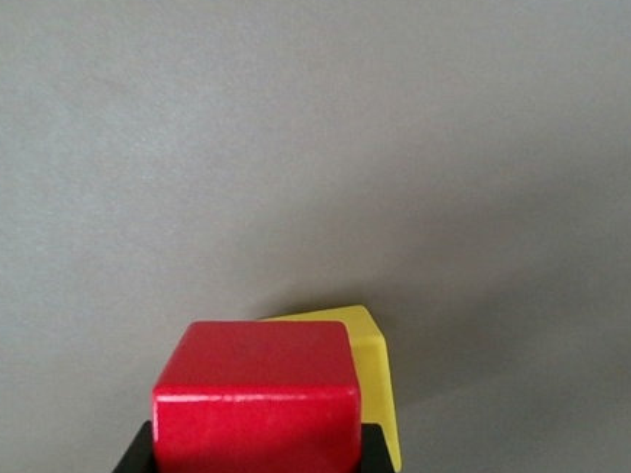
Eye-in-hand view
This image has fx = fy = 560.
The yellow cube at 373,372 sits 18.8 cm from the camera.
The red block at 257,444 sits 13.3 cm from the camera.
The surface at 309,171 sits 22.5 cm from the camera.
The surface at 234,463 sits 13.4 cm from the camera.
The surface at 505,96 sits 22.4 cm from the camera.
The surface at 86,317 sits 22.8 cm from the camera.
